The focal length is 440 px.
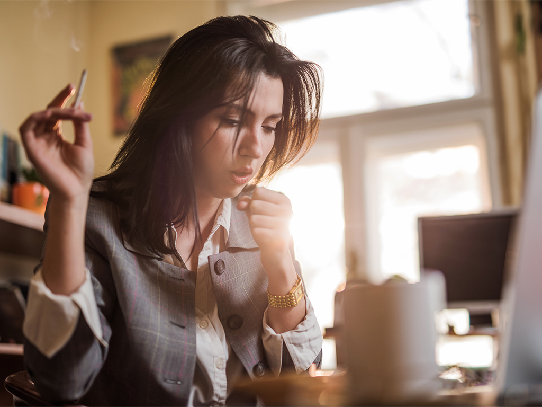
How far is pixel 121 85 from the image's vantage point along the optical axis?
278 cm

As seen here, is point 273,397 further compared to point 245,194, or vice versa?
point 245,194

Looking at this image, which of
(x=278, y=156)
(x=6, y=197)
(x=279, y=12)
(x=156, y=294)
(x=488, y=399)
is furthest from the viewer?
(x=279, y=12)

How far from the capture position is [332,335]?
1.87 meters

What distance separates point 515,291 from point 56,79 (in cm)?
241

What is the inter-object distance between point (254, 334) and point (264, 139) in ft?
1.19

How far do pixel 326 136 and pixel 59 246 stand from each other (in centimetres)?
235

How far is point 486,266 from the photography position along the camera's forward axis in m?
1.38

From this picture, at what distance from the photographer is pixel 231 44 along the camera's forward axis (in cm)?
82

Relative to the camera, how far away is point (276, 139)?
0.98 meters

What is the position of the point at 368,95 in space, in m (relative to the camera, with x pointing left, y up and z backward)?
(-0.60, 0.67, -2.73)

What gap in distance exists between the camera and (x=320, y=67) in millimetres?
1020

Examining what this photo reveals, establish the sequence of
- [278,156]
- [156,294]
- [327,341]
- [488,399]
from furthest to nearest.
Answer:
1. [327,341]
2. [278,156]
3. [156,294]
4. [488,399]

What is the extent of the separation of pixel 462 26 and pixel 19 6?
2.35 meters

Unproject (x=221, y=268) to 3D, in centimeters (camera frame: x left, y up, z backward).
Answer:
(9, -12, -81)

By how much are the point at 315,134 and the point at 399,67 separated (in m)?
1.88

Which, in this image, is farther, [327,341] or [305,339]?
[327,341]

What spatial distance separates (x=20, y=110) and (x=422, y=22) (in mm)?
2251

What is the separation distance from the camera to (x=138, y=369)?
69 cm

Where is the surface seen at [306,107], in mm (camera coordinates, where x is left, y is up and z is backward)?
(-81, 219, -1003)

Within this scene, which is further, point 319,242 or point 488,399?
point 319,242

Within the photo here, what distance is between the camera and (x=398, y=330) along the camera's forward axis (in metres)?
0.47

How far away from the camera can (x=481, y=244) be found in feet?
4.60
